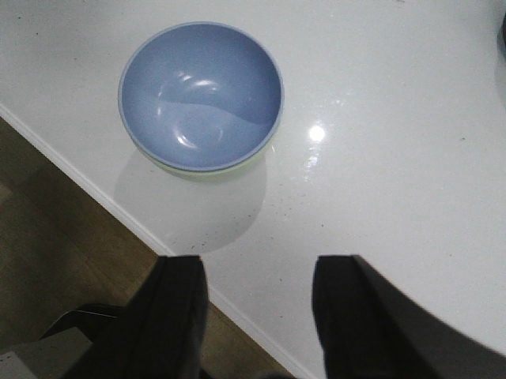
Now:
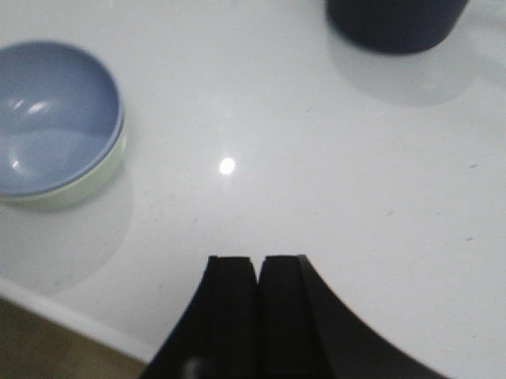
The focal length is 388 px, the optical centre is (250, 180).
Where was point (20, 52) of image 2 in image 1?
[203, 32]
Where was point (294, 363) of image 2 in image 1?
on the gripper
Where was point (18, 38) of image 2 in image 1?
[189, 4]
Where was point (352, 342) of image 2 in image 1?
on the gripper
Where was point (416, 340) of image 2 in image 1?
out of view
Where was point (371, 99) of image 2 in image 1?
out of view
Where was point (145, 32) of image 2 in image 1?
[307, 19]
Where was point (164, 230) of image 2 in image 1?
[291, 227]
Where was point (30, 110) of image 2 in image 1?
[194, 85]
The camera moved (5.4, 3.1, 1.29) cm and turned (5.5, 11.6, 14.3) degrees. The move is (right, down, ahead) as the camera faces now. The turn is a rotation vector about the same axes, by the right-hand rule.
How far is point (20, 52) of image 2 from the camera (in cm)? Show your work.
In image 1: (203, 32)
Lens distortion: small
Corrected for the turn = (203, 32) rotated by (-5.5, -11.6, -14.3) degrees = (91, 92)
Disparity in x = 91 - 20 = 71 px
Pixels from centre = 91 - 250 = -159 px
Depth = (focal length * move right - pixels from centre * move ahead) / disparity = (388 * 5.4 - (-159) * 1.29) / 71 = (2095.2 - (-205.11)) / 71 = 2300.31 / 71 = 32.4 cm
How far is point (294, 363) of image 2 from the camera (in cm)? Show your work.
In image 1: it moves with the camera, so can't triangulate
Depth ≈ 7.6 cm
